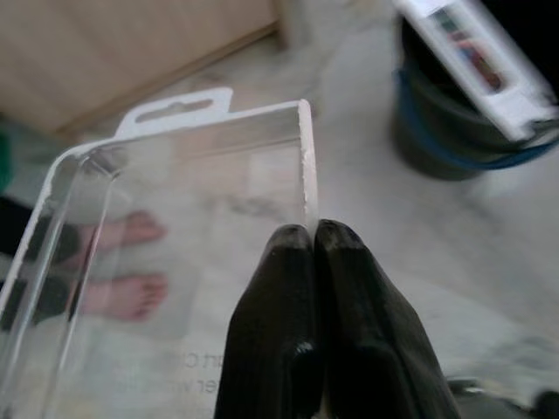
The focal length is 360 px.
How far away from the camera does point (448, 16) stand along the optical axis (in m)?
0.440

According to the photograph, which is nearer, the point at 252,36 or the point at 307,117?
the point at 307,117

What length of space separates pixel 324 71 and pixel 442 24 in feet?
1.305

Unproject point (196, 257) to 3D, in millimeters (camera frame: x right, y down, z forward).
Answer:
(-33, 19, 138)

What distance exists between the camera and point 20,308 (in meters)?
0.127

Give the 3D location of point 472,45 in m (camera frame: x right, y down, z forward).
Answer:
(0.236, -0.201, 0.434)

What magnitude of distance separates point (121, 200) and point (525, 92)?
47.2cm

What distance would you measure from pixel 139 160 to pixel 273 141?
0.196 ft

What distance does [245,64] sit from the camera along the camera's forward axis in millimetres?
845

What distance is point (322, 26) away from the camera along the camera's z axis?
2.753 feet

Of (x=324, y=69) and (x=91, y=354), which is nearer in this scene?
(x=91, y=354)

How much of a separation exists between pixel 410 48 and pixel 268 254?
46.9 cm

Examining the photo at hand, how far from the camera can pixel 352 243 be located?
0.078m

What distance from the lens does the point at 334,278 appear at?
0.066m

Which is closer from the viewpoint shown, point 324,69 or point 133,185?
point 133,185

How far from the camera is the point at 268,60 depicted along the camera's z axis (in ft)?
2.751

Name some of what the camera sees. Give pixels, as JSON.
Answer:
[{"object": "bin", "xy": [454, 130]}, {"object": "clear plastic blister pack", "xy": [174, 200]}]

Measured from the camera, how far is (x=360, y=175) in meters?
0.768
